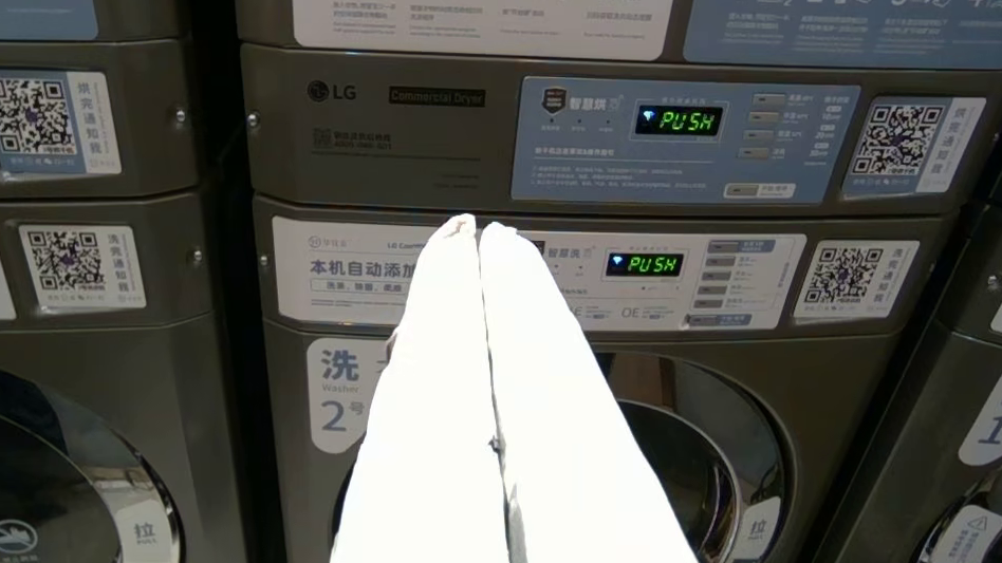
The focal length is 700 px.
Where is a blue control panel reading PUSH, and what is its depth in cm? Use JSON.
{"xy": [627, 142], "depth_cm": 57.1}
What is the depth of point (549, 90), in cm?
54.8
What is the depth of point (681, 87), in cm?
54.9
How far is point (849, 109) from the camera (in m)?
0.569
